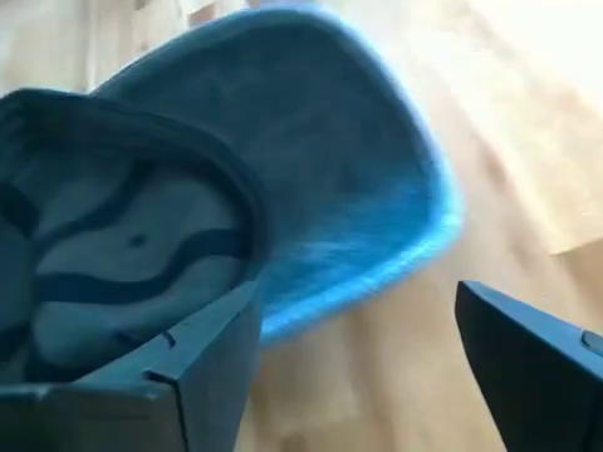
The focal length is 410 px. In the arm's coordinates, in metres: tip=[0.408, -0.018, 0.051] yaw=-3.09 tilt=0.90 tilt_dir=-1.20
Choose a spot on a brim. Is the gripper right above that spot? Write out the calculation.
Brim: pixel (333, 176)
Going straight down, the gripper lands at: (404, 337)
Gap right in the image ≈ -0.024 m
Gap up in the image ≈ 0.071 m
Image right, in the arm's axes = (cos(yaw), sin(yaw)) = (cos(-3.09), sin(-3.09)) = (-0.999, -0.052)
Image up, in the arm's axes = (-sin(yaw), cos(yaw)) = (0.052, -0.999)
Move = gap right * image right + gap up * image up = -0.024 * (-0.999, -0.052) + 0.071 * (0.052, -0.999) = (0.028, -0.070) m
Goal = tip + move = (0.408, -0.018) + (0.028, -0.070) = (0.436, -0.088) m
Length of the move = sqrt(0.028^2 + (-0.070)^2) = 0.075 m
Lined up (within 0.02 m)? 0.075 >= 0.02, so no
